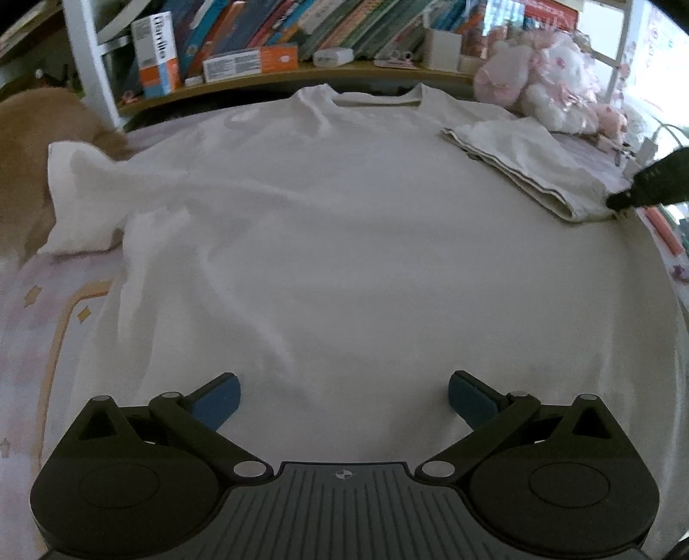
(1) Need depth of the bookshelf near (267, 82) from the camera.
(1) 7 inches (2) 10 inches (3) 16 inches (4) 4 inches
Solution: 3
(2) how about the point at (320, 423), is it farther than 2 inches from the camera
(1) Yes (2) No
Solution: 1
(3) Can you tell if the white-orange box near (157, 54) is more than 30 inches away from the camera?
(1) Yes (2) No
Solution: 2
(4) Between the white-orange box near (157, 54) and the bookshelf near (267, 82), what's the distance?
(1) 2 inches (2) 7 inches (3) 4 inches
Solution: 2
